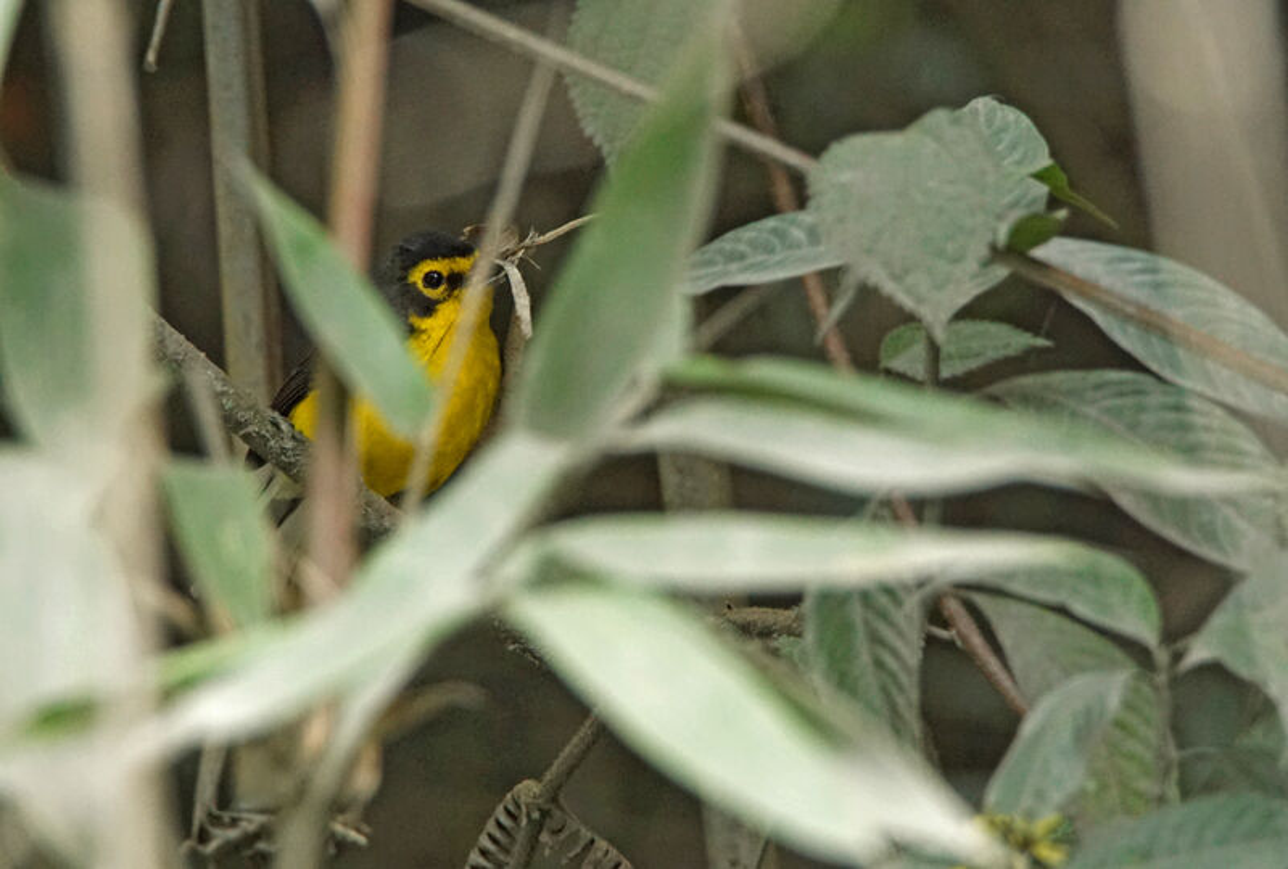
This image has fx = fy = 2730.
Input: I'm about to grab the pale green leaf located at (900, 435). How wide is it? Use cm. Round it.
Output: Roughly 2 centimeters.
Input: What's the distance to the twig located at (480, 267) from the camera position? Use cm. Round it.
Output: Roughly 60 centimeters.
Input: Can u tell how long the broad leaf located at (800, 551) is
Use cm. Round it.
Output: Roughly 11 centimeters.
